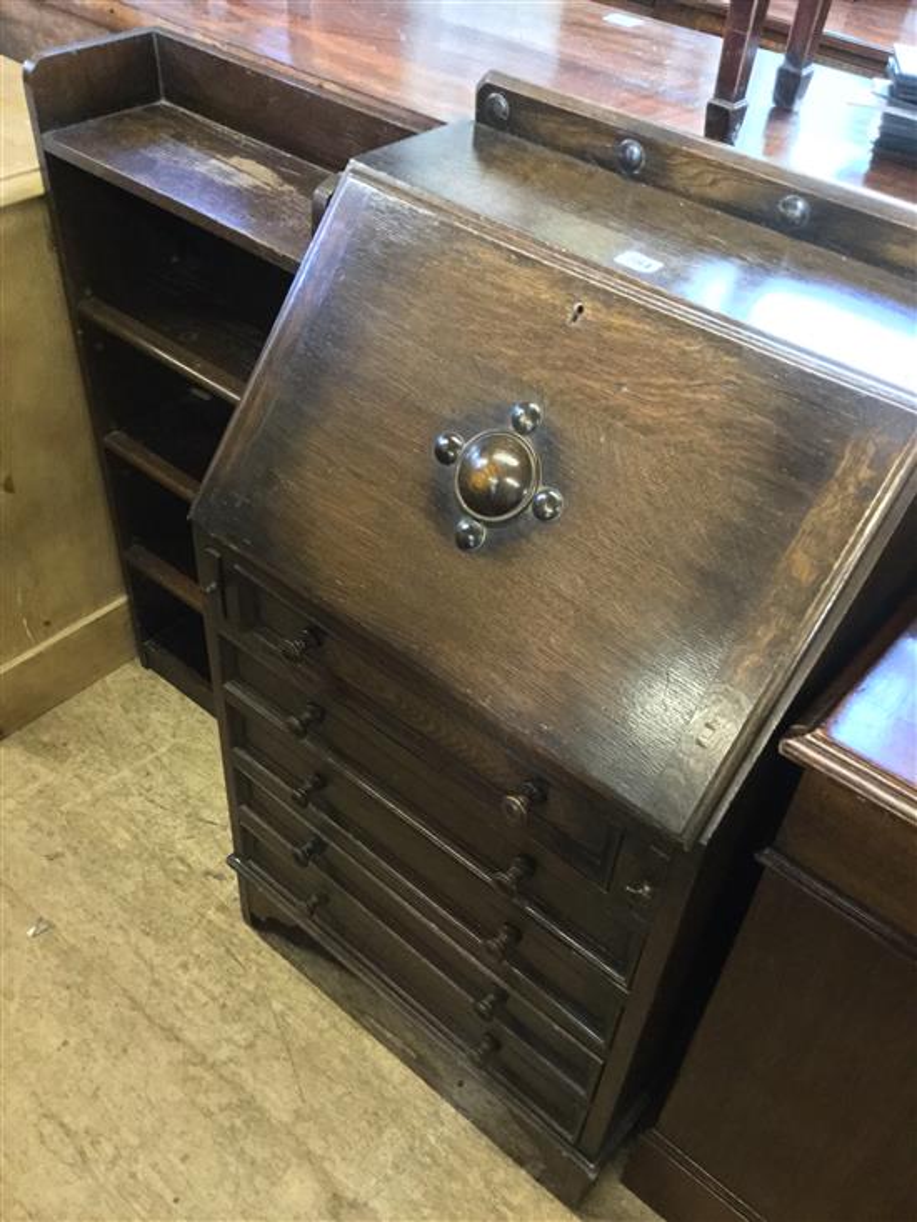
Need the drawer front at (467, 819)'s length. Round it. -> 0.6 metres
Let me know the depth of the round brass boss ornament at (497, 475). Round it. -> 1.7 metres
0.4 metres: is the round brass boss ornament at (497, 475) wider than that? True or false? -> false
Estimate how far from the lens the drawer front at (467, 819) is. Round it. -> 1.9 metres
